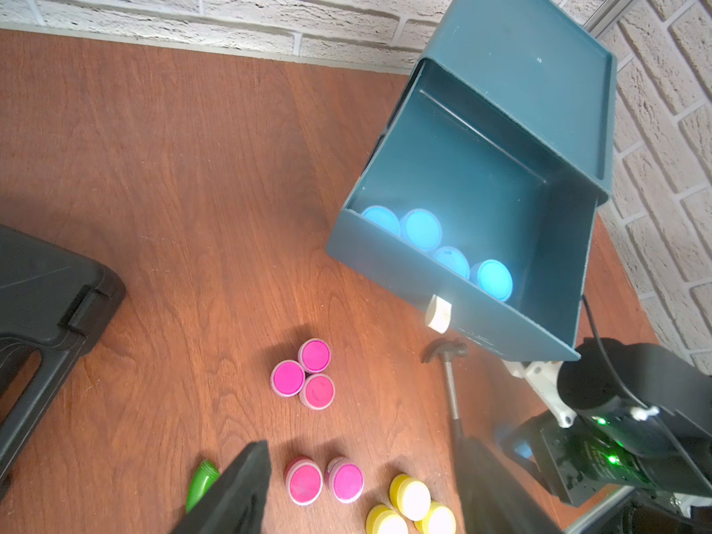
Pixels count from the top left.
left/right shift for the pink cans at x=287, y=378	left: 0.078m
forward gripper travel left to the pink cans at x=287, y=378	0.165m
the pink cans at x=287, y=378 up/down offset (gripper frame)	down: 0.134m
